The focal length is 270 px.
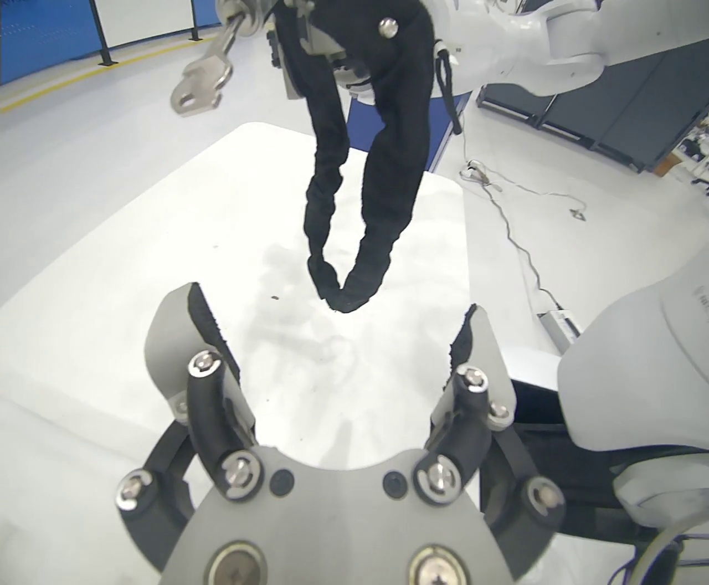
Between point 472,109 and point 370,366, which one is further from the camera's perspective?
point 472,109

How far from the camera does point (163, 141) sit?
5.309 ft

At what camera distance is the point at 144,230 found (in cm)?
39.9

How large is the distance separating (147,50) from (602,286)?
461.5 centimetres

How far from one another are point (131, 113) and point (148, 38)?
187.0cm

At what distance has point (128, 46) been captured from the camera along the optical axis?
2461 millimetres

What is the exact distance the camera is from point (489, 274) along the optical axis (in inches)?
55.97

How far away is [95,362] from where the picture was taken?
10.76 inches

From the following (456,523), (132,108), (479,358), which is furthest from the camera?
(132,108)

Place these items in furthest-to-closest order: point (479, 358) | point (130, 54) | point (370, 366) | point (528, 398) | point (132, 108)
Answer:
point (130, 54), point (132, 108), point (528, 398), point (370, 366), point (479, 358)

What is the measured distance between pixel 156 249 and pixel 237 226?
126mm

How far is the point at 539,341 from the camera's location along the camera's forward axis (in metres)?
1.198

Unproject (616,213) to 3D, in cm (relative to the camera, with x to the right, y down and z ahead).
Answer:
(251.5, -75.9, 221.9)

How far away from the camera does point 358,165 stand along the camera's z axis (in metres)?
0.630

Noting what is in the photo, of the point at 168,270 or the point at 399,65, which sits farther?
the point at 168,270

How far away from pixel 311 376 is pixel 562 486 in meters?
0.649

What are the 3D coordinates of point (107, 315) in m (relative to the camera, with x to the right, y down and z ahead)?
(-0.280, 0.023, 0.308)

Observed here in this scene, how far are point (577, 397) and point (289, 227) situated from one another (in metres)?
0.498

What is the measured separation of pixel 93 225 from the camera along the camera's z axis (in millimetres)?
1125

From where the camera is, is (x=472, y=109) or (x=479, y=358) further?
(x=472, y=109)

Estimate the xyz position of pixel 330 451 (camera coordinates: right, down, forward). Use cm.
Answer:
(-0.8, 15.7, 26.6)

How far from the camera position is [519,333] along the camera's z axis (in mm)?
1209

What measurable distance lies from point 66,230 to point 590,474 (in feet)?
6.400
